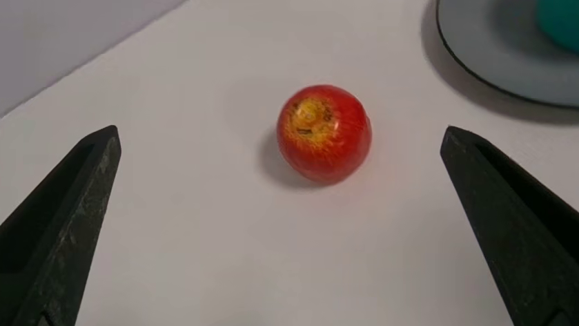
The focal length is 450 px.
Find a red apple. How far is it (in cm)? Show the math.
Pixel: (325, 135)
Edges: (290, 98), (358, 166)
Size in the image = sqrt((358 - 290)^2 + (166 - 98)^2) = 96 px
Actual size: about 7.9 cm
Depth = focal length * actual size / size in the image = 450 * 7.9 / 96 = 37.0 cm
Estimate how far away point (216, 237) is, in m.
0.41
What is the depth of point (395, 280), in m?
0.34
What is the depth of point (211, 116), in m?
0.48
